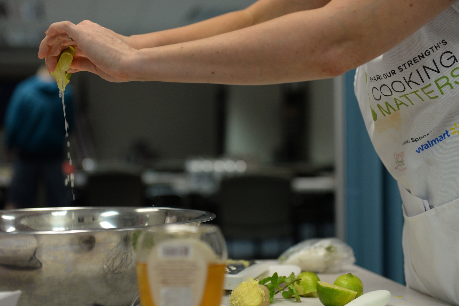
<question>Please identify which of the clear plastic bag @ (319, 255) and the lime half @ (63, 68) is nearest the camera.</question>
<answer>lime half</answer>
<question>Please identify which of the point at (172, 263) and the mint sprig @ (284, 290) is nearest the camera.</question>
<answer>point at (172, 263)</answer>
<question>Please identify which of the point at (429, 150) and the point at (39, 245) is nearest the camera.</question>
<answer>point at (39, 245)</answer>
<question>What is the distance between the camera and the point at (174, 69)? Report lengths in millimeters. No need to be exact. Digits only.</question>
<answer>984</answer>
